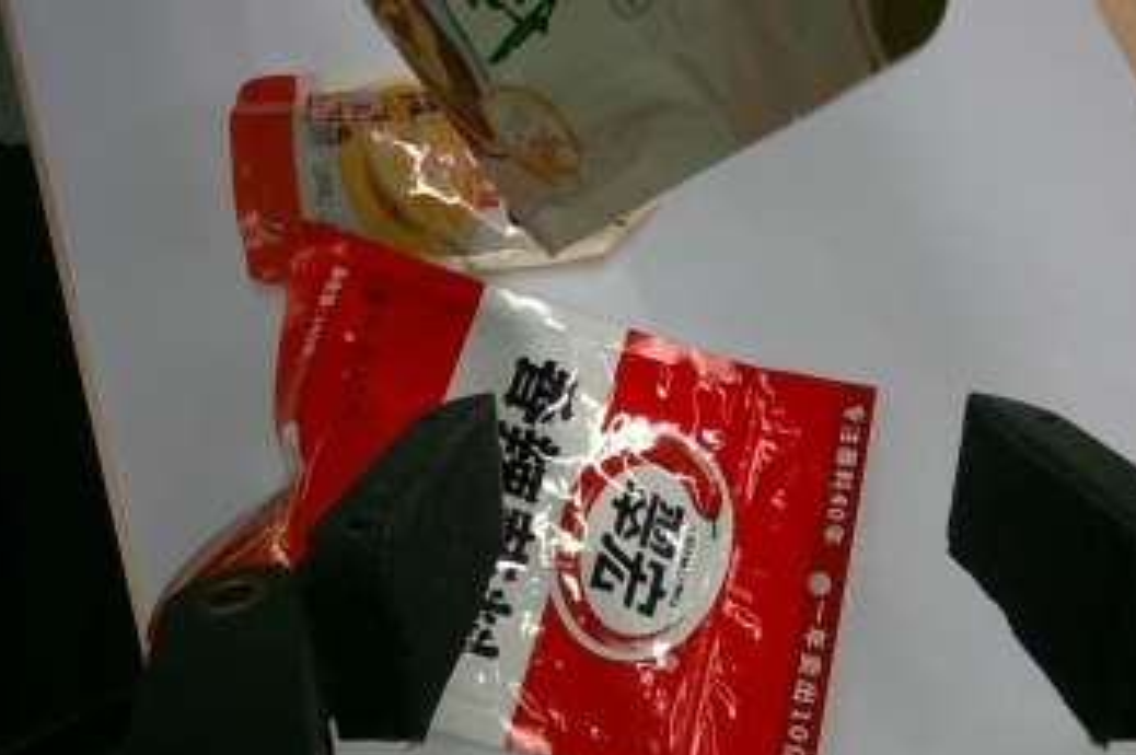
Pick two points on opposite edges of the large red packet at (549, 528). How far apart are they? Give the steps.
Real size ≈ 15.5 cm
Edges: (487, 743), (610, 324)
Apparent size = √((610 - 487)² + (743 - 324)²) = 437 px
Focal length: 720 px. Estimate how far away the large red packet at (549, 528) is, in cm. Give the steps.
Distance = focal length · real size / apparent size = 720 · 15.5 / 437 = 25.5 cm
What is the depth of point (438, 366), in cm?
25.3
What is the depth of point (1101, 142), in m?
0.362
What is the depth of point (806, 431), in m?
0.275
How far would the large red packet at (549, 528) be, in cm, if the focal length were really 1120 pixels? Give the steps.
Distance = focal length · real size / apparent size = 1120 · 15.5 / 437 = 39.7 cm
